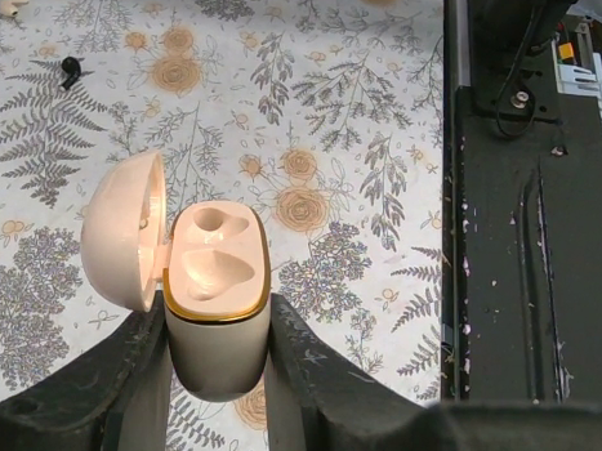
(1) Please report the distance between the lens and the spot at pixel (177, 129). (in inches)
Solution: 17.9 inches
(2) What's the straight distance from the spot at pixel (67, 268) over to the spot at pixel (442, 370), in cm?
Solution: 27.2 centimetres
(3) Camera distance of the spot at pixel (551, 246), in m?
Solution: 0.439 metres
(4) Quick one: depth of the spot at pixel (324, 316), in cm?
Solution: 39.3 centimetres
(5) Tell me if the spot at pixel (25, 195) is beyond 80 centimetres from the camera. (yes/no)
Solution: no
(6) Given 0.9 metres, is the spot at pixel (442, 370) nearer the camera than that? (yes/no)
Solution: yes
